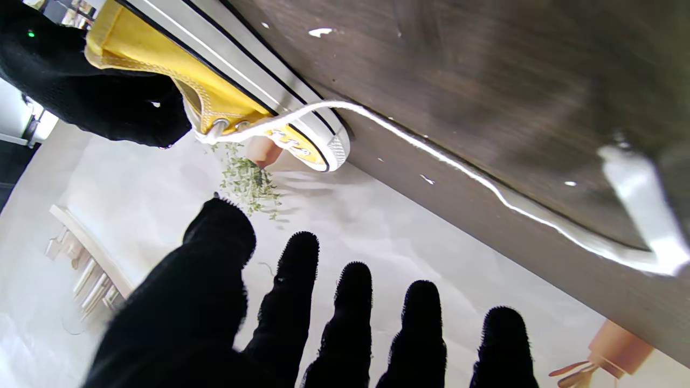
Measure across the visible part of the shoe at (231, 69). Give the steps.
True size ≈ 7.8 cm
Endpoints: (194, 126), (256, 34)
Apparent size = √((256 − 194)² + (126 − 34)²) = 111 px
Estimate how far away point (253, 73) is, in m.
0.19
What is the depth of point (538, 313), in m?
0.48
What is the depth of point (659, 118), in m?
0.06
